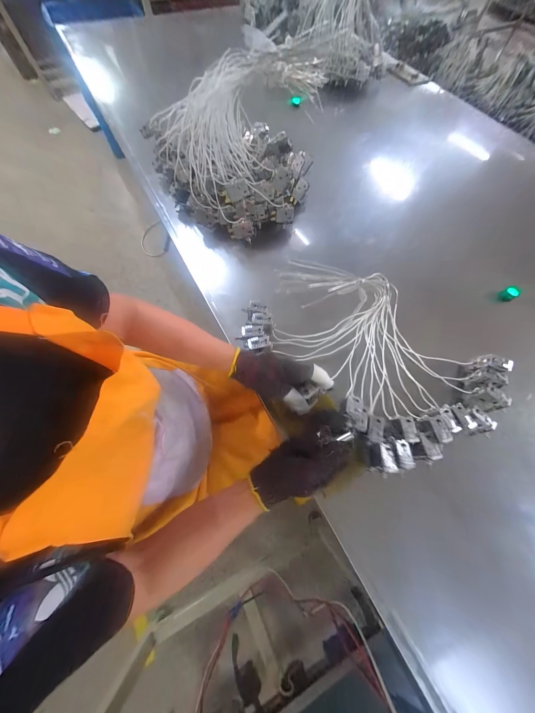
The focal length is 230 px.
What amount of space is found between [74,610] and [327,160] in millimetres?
1905

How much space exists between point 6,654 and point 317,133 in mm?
1817

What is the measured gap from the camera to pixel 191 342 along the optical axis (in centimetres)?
34.3

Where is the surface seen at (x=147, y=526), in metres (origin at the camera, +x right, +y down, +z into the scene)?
(-0.184, 0.260, 0.355)

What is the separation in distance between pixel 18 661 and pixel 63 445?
0.600ft

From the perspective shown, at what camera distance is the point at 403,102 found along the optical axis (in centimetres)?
101.6

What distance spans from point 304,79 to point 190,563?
0.927 meters

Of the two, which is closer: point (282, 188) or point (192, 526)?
point (192, 526)

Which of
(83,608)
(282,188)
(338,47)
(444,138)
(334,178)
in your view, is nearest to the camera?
(83,608)

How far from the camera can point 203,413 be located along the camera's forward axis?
460 mm

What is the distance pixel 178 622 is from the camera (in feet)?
2.665

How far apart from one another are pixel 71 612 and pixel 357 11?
179.6cm

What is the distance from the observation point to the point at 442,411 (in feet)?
1.248

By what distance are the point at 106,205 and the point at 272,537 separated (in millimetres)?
2526

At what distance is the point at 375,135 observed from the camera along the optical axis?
3.878 ft

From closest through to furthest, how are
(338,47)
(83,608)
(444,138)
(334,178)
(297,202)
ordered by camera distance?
(83,608), (297,202), (338,47), (444,138), (334,178)

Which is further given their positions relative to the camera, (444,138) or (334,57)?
(444,138)

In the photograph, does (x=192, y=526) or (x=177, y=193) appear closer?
(x=192, y=526)

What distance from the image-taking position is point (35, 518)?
0.153 metres

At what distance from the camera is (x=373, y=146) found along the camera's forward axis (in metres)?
1.234

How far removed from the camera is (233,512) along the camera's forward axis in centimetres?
30.5

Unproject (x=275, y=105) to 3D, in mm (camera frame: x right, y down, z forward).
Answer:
(39, -1220, 1128)

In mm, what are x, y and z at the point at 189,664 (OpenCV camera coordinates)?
(-293, 1167, 877)
